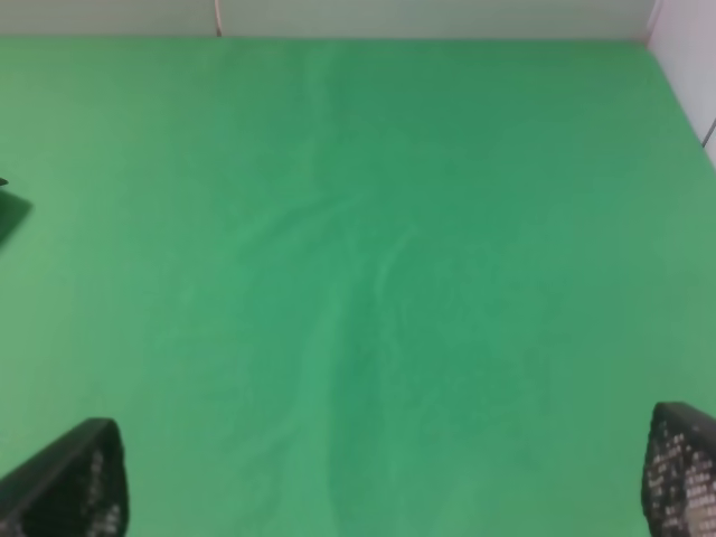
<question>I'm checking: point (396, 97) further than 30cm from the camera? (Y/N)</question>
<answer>Y</answer>
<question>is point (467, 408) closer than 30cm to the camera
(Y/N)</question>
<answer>N</answer>
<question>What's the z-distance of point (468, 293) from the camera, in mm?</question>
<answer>It's roughly 469mm from the lens.</answer>
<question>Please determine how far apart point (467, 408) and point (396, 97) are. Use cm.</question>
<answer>Somewhere around 30.6cm.</answer>
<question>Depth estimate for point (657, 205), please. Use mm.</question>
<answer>529mm from the camera.</answer>
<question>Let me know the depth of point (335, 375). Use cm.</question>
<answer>I'd say 42.3cm.</answer>
